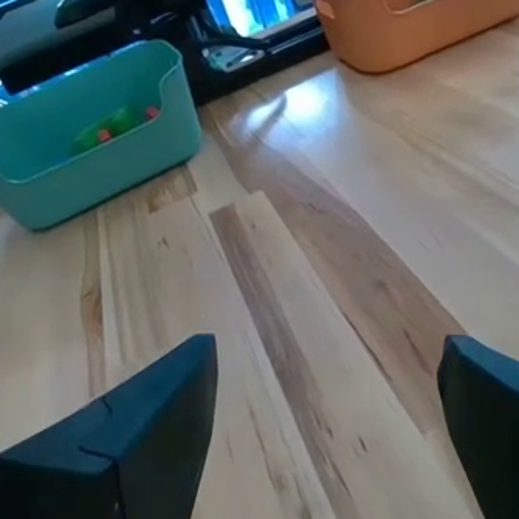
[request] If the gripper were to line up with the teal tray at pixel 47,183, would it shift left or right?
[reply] Left
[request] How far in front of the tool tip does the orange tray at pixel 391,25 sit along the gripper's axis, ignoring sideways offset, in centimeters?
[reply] 37.8 centimeters
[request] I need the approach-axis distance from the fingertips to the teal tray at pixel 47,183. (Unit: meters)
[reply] 0.308 meters
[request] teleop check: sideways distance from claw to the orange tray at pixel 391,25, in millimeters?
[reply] Right: 78 millimeters
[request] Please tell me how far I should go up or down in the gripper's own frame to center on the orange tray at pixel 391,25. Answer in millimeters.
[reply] Up: 98 millimeters
